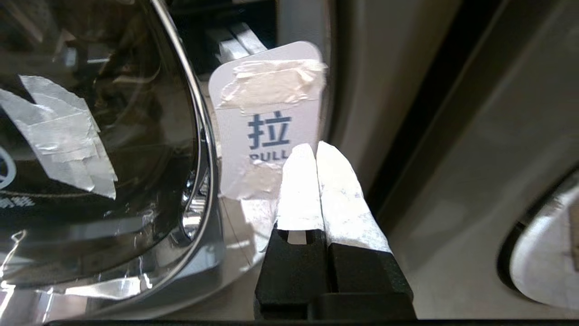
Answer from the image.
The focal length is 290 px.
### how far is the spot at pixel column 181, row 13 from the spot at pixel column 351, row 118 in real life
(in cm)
10.2 cm

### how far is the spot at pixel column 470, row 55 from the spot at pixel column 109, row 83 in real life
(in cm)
20.1 cm

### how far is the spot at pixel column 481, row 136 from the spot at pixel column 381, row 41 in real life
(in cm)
10.9 cm

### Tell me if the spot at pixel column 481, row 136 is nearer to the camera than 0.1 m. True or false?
false

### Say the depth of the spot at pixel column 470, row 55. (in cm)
17.6 cm

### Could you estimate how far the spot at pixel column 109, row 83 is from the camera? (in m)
0.141 m

